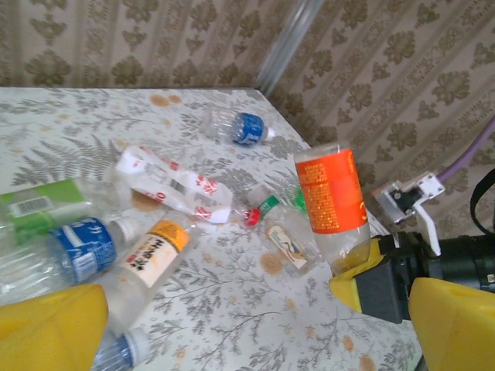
[request] If the arm on the image's right takes whichever of the two is further right, which does it take, the cropped bottle near <131, 284> or the white-capped bottle near <35, 210>?
[reply] the cropped bottle
[request] Always grabbing the rightmost remaining item in view, which of the cropped bottle near <131, 284> or the white-capped bottle near <35, 210> gets picked second?
[reply] the white-capped bottle
